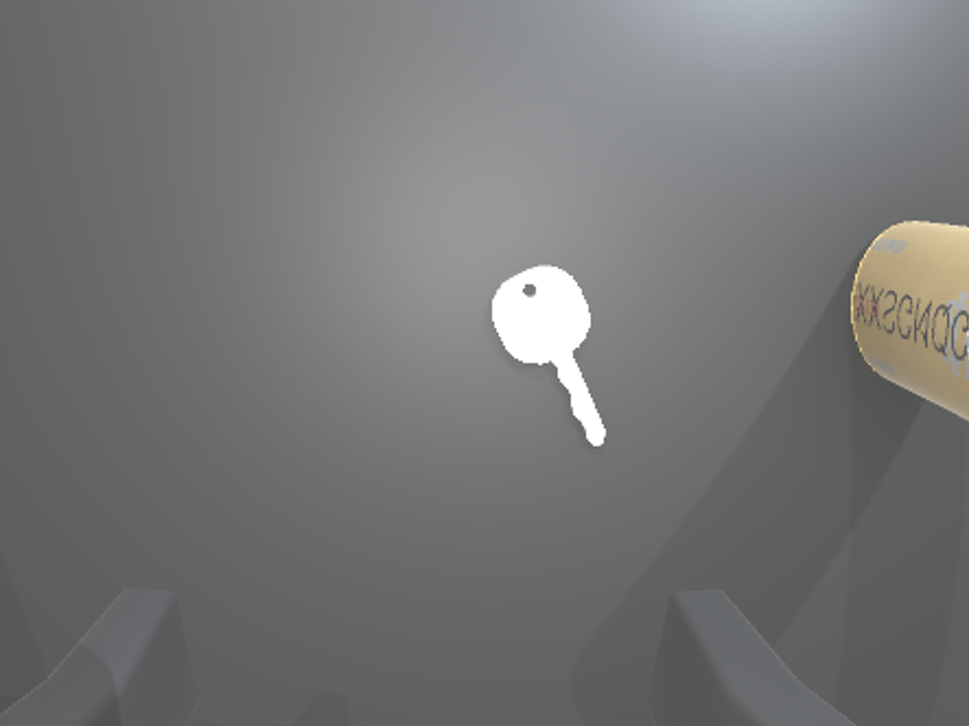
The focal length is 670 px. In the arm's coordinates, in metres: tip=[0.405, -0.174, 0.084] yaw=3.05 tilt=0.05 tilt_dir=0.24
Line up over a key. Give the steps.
Key: at (547, 331)
Spot straight below the gripper: (439, 434)
Gap right in the image ≈ 0.030 m
Gap up in the image ≈ 0.032 m
Image right, in the arm's axes = (cos(yaw), sin(yaw)) = (cos(3.05), sin(3.05)) = (-0.996, 0.091)
Image up, in the arm's axes = (-sin(yaw), cos(yaw)) = (-0.091, -0.996)
Move = gap right · image right + gap up · image up = 0.030 · (-0.996, 0.091) + 0.032 · (-0.091, -0.996) = (-0.033, -0.029) m
New position = tip + move = (0.405, -0.174) + (-0.033, -0.029) = (0.372, -0.203) m
Length of the move = √((-0.033)² + (-0.029)²) = 0.044 m
Lined up already (within 0.02 m)? 0.044 ≥ 0.02, so no
